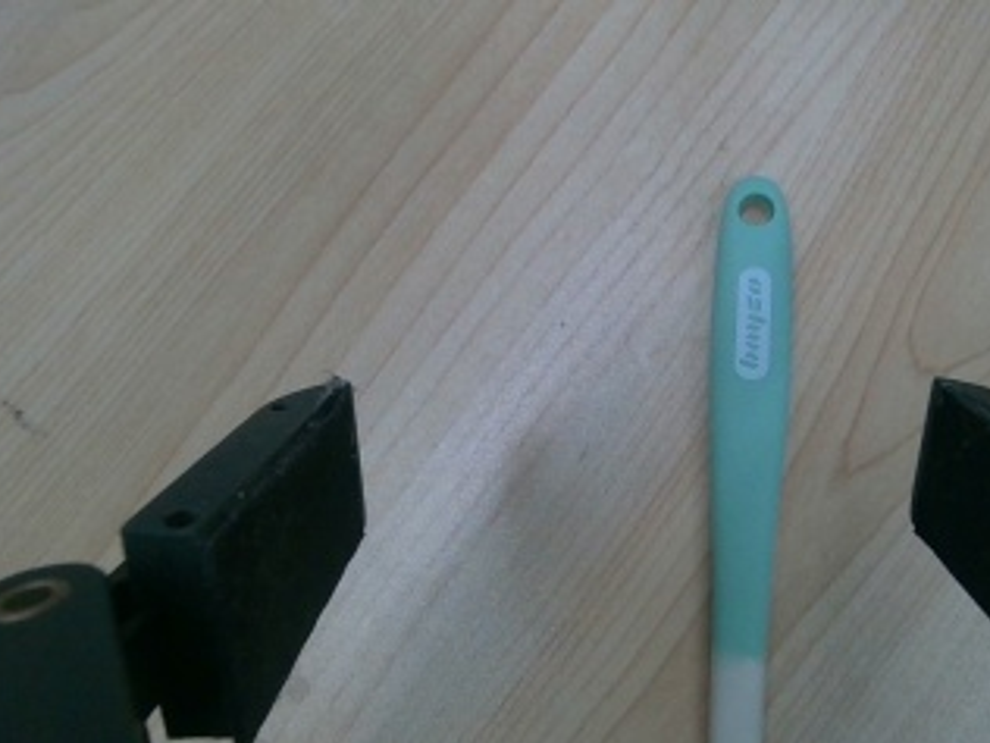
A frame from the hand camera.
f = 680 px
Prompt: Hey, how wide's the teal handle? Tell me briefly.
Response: Just about 1.6 cm.

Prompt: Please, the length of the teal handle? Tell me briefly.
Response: 10.4 cm, roughly.

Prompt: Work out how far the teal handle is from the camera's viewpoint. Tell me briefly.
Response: Somewhere near 15.1 cm.

